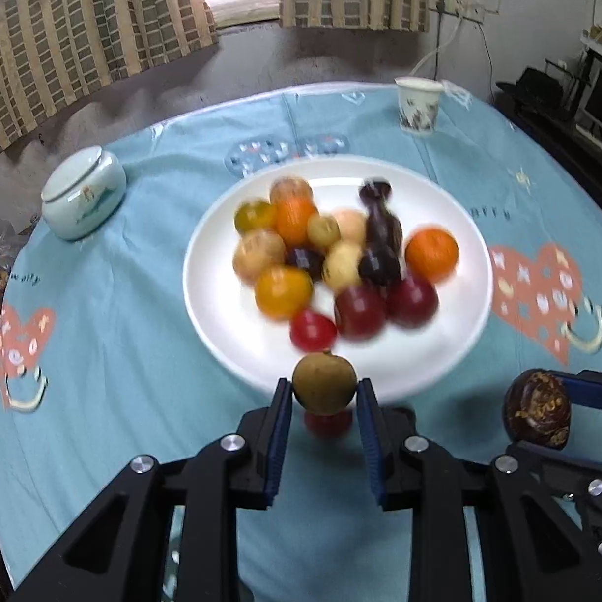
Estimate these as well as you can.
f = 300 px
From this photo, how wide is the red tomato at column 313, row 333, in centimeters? The breadth of the red tomato at column 313, row 333 is about 3.2 centimeters.
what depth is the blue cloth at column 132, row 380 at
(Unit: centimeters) The distance from the camera to the blue cloth at column 132, row 380 is 21.1 centimeters.
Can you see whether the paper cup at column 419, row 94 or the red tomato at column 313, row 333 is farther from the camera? Out of the paper cup at column 419, row 94 and the red tomato at column 313, row 333, the one further from the camera is the paper cup.
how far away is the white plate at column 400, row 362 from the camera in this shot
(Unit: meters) The camera is separated from the white plate at column 400, row 362 by 0.208 meters.
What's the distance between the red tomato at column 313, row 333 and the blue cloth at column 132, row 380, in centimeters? The blue cloth at column 132, row 380 lies at a distance from the red tomato at column 313, row 333 of about 15.8 centimeters.
